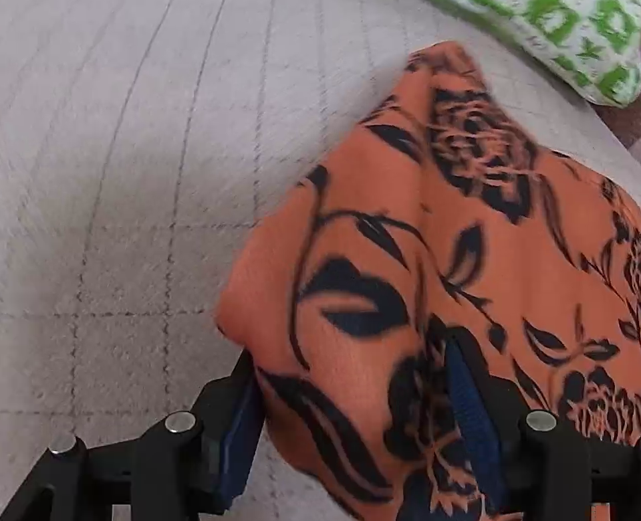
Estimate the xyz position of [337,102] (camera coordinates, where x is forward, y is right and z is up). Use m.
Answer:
(0.229, 0.009, 0.093)

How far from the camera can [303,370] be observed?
0.10 metres

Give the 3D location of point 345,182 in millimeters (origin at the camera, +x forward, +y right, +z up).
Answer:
(129, 8, 25)

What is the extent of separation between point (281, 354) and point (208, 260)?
0.253 feet

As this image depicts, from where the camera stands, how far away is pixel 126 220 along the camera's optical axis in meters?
0.16

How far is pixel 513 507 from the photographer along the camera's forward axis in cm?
6.4

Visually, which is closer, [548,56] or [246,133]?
[246,133]

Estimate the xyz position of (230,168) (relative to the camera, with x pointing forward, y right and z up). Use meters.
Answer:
(0.188, -0.043, 0.043)

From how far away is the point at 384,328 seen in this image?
0.10 meters

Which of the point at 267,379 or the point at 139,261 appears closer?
the point at 267,379

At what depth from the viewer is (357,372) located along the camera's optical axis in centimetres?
9.7

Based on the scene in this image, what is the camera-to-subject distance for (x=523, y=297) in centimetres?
16.0

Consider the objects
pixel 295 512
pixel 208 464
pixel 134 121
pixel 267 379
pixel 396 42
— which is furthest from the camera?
pixel 396 42

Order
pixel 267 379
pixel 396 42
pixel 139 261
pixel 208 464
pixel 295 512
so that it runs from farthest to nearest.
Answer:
pixel 396 42 → pixel 139 261 → pixel 295 512 → pixel 267 379 → pixel 208 464

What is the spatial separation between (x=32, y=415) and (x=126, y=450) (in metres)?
0.08

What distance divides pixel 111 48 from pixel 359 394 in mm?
232

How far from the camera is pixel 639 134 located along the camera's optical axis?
375 millimetres

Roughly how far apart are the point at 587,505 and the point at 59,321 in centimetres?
16.9

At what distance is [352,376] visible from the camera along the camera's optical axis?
0.10m

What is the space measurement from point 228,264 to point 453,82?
0.15m

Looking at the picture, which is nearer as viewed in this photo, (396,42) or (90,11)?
(90,11)

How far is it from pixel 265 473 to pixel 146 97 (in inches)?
7.33

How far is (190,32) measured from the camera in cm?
22.2
